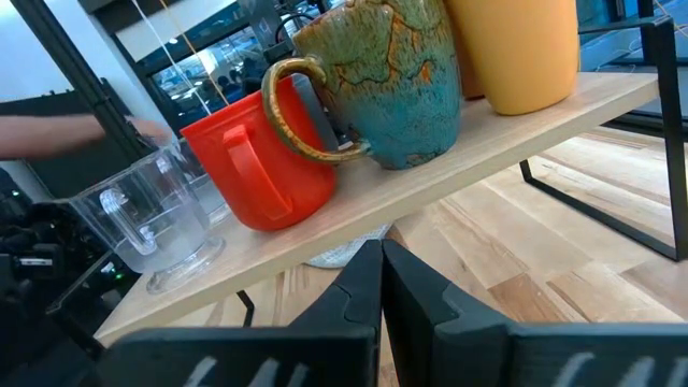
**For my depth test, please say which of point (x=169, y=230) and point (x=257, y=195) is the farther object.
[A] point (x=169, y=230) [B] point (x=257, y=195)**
A

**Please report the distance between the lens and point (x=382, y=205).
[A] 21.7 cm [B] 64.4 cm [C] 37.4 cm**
A

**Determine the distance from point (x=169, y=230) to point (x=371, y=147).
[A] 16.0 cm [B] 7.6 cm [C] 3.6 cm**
A

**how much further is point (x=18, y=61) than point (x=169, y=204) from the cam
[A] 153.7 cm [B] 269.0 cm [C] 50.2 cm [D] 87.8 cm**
B

